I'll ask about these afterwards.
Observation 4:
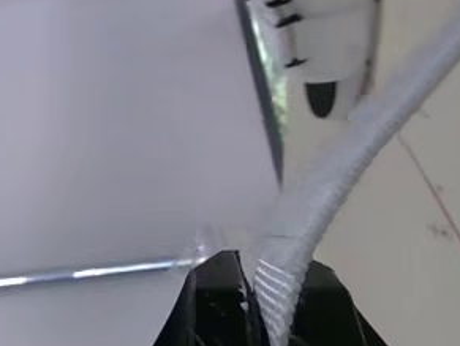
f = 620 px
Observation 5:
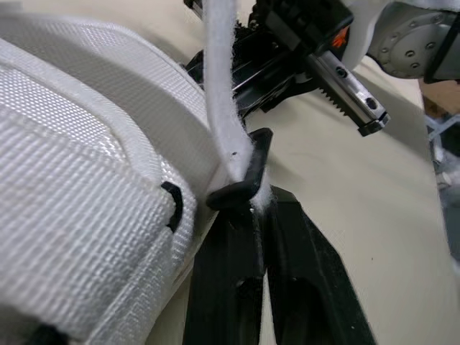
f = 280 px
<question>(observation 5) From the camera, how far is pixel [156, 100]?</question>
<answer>85 mm</answer>
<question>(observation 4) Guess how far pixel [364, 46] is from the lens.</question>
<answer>386 mm</answer>
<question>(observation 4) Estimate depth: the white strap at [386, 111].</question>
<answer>76 mm</answer>
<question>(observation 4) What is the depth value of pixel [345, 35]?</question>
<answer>381 mm</answer>
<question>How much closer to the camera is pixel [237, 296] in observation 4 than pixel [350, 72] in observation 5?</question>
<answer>58 mm</answer>
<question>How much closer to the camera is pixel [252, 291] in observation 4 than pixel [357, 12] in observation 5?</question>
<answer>61 mm</answer>
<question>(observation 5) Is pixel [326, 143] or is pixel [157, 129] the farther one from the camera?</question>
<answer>pixel [326, 143]</answer>
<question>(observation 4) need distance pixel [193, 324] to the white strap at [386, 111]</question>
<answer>34 mm</answer>
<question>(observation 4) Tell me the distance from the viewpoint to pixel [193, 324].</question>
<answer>67 mm</answer>
